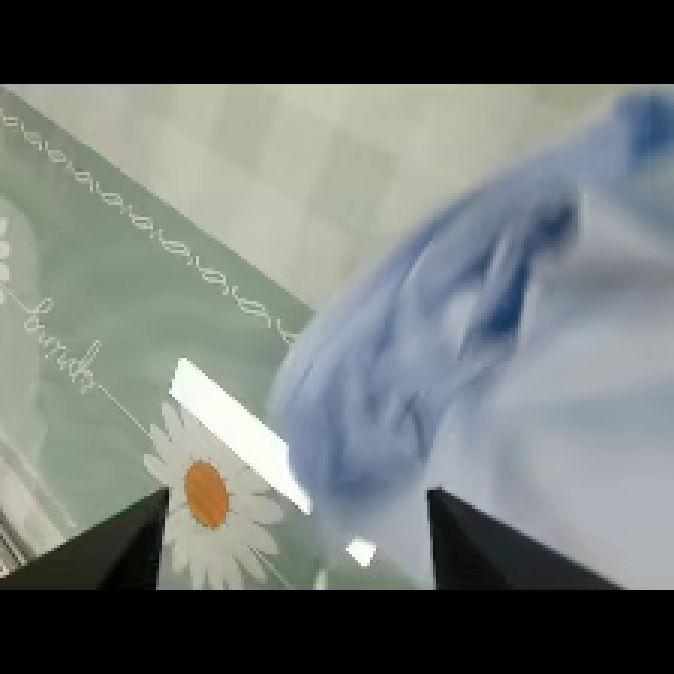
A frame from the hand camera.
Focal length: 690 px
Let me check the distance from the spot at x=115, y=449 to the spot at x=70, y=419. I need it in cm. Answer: 6.3 cm or so.
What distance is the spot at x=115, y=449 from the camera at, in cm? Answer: Looks like 49.5 cm.
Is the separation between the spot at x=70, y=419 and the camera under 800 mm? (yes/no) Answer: yes
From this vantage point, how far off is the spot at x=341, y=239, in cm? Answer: Maybe 33.9 cm.
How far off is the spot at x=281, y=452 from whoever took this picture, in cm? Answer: Around 38.1 cm.
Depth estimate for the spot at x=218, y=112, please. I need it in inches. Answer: The depth is 15.4 in.
